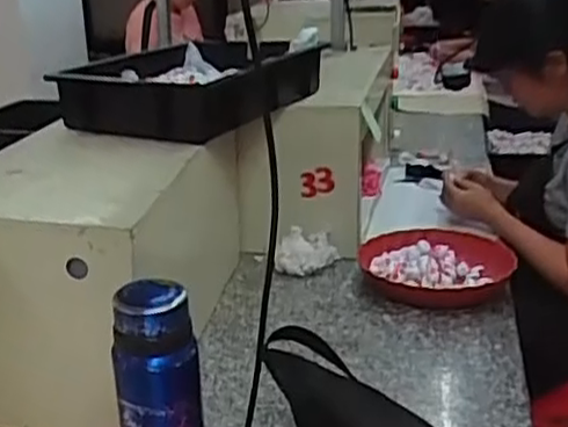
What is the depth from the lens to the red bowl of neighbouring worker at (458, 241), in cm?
124.4
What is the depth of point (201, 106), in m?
1.222
